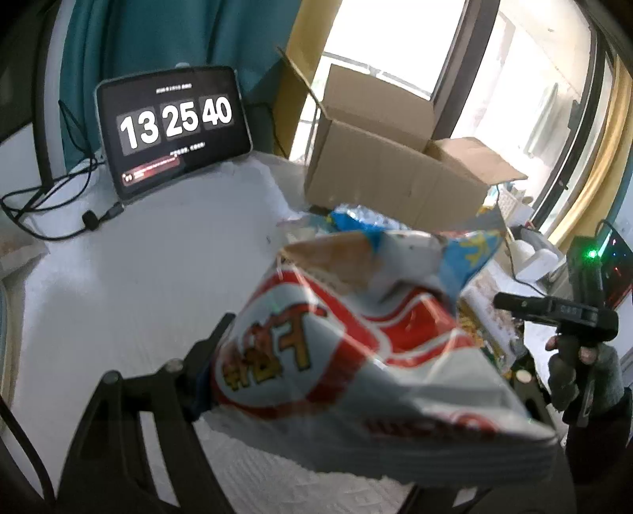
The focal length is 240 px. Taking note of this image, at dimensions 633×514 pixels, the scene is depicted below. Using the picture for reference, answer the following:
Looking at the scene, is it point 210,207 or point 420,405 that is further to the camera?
point 210,207

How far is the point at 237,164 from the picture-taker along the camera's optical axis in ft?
1.232

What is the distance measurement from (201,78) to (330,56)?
1.633 metres

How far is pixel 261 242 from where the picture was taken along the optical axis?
26.0cm

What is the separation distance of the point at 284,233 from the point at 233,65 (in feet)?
1.095

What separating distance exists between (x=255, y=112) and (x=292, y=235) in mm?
304

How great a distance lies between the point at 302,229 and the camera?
0.251 m

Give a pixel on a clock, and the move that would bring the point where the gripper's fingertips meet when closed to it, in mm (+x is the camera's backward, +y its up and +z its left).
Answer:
(174,127), offset (-137, 220, 200)

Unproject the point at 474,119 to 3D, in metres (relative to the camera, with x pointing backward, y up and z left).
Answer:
(-1.644, 1.293, -1.512)

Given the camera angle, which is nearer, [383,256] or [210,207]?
[383,256]

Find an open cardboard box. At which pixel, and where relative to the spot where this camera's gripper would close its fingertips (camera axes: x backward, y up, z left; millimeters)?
(396, 174), offset (-146, 136, -101)

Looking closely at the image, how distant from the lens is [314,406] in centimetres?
5.1

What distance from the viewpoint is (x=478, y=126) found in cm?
164.3

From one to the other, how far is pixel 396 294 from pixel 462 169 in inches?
16.76

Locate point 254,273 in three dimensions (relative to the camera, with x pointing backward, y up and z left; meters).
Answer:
(-0.227, -0.017, 0.058)

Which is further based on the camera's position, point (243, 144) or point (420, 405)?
point (243, 144)

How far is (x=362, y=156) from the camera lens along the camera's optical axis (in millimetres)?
264

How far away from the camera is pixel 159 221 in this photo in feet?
0.774

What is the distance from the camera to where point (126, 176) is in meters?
0.227
